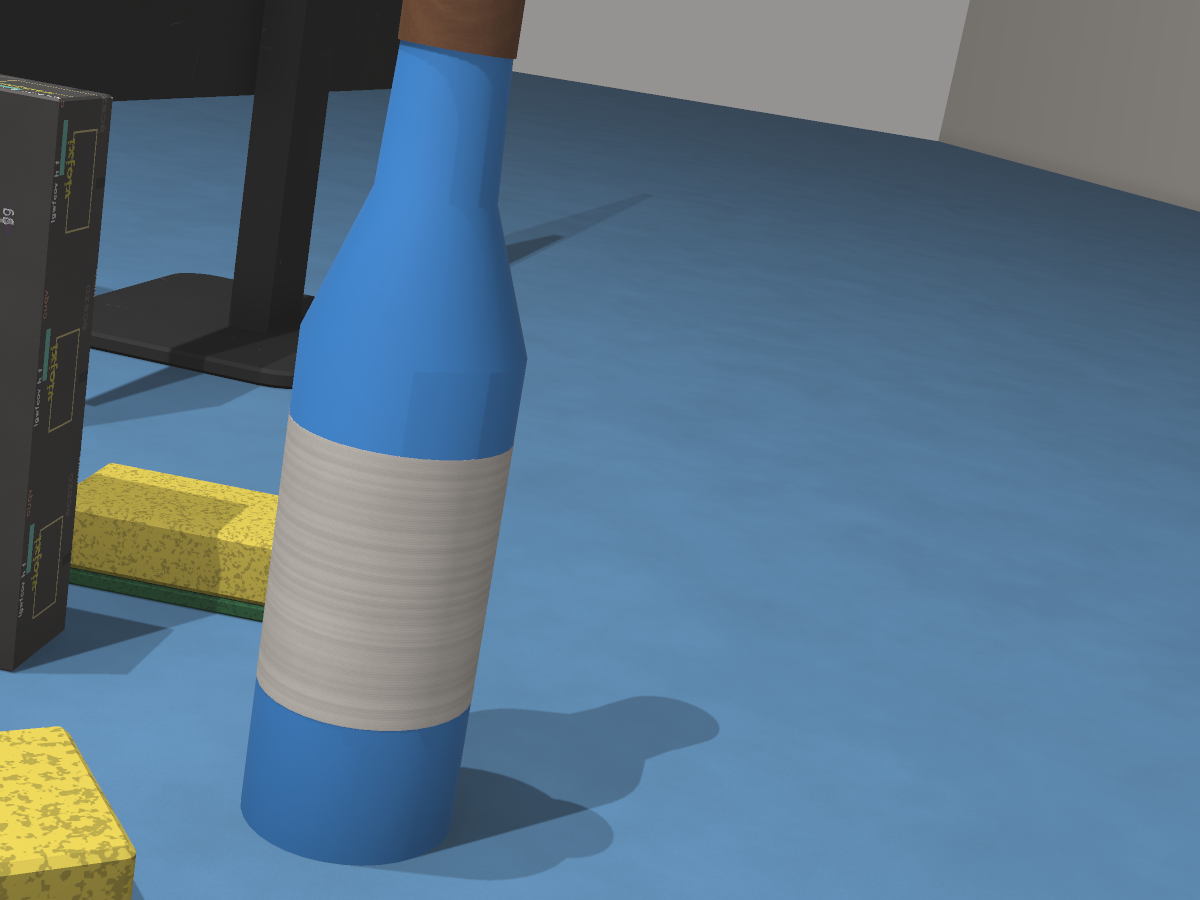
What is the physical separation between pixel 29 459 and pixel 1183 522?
0.70 m

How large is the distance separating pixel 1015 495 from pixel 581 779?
513 millimetres

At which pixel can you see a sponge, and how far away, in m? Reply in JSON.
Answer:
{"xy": [174, 540], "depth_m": 0.572}

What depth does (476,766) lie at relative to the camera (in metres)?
0.50

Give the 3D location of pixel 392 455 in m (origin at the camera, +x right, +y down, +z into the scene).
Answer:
(-0.052, 0.001, 0.401)

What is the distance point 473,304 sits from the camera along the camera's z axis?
40.2 centimetres

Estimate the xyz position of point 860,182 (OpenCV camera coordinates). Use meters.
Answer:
(0.498, -0.512, 3.080)

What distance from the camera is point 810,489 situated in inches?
34.61

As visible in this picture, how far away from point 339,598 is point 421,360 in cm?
6.6

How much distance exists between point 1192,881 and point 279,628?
297mm

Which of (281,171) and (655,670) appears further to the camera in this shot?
(281,171)

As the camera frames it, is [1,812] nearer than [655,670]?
Yes

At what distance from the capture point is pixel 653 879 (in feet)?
1.48

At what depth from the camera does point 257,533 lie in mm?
576

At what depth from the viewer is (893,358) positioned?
1.31 meters

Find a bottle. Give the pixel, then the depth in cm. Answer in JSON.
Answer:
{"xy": [395, 470], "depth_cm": 40.2}

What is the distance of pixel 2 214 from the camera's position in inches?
18.48

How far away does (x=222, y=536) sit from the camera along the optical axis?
0.57 meters

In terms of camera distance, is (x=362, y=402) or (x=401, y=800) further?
(x=401, y=800)
